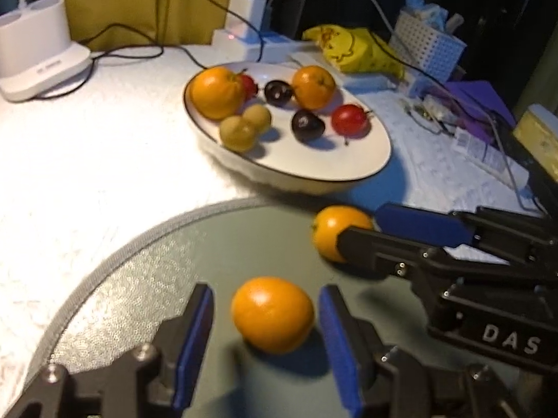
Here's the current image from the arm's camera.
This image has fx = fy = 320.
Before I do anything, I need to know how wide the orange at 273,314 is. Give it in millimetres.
Somewhere near 37 mm.
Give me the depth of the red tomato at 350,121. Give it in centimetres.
About 26.8 cm.
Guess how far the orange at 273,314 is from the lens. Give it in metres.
0.125 m.
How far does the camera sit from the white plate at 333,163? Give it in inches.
Approximately 9.8 in.
